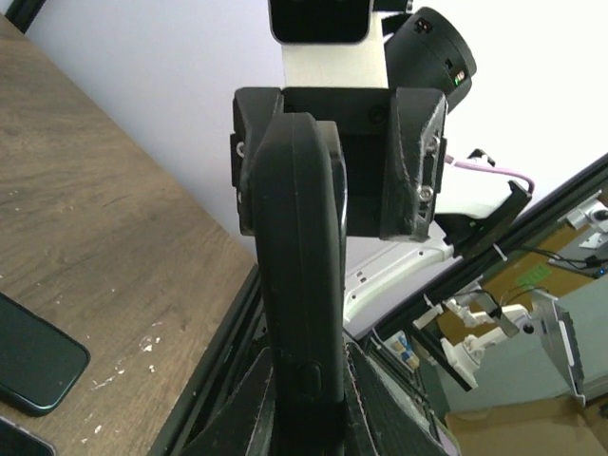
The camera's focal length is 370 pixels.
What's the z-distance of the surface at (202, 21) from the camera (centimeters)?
It's roughly 73.0 centimeters from the lens.

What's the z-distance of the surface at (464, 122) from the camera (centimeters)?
It's roughly 74.5 centimeters from the lens.

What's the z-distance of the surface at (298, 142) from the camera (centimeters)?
It's roughly 6.2 centimeters from the lens.

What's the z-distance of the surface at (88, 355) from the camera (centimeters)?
It's roughly 37.0 centimeters from the lens.

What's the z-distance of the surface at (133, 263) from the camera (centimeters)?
It's roughly 52.3 centimeters from the lens.

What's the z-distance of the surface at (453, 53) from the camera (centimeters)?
It's roughly 22.6 centimeters from the lens.

